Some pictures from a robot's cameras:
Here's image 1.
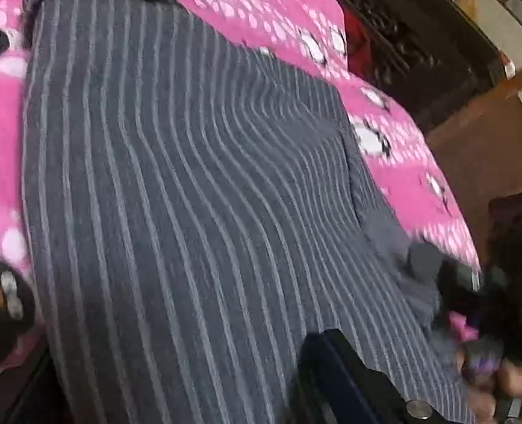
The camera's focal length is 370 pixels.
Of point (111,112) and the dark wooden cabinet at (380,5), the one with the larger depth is the dark wooden cabinet at (380,5).
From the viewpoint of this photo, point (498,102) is 55.8 cm away.
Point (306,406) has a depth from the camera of 10.3 cm.
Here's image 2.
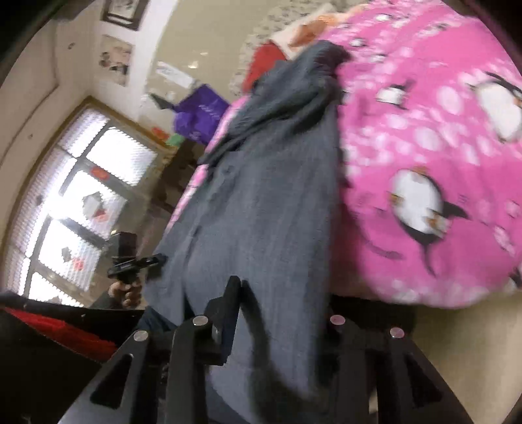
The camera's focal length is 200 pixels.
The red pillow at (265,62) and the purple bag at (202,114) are 46.1 cm apart.
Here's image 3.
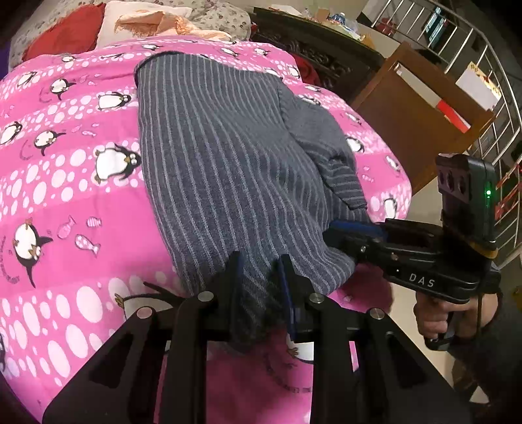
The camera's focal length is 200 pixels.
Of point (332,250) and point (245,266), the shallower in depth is point (245,266).
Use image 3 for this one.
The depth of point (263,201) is 13.8 cm.
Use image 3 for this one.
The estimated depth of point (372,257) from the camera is 13.7 cm.
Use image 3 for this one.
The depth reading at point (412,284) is 10.0 cm.
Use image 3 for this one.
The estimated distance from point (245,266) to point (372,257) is 9.8 cm.
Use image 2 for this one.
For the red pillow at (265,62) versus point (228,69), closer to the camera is the red pillow at (265,62).
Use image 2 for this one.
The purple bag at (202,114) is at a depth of 92.1 cm.
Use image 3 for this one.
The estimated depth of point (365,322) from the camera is 6.4 cm.
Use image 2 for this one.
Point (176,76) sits 147.5 cm from the camera.
